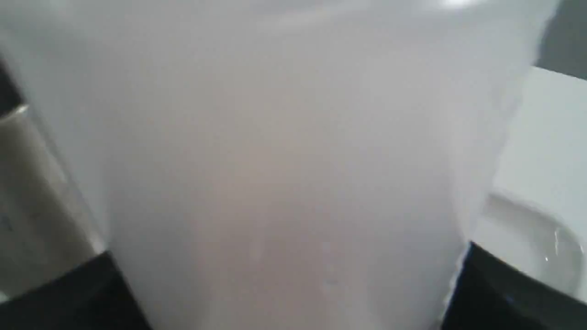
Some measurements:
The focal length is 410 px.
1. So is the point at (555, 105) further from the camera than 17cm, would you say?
yes
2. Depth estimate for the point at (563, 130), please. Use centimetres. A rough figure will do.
about 31cm
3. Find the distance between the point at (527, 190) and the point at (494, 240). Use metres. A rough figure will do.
about 0.05m
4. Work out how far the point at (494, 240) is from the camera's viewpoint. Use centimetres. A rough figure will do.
about 24cm
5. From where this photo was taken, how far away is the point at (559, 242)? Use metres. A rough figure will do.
about 0.23m
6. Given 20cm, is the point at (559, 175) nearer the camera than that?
no
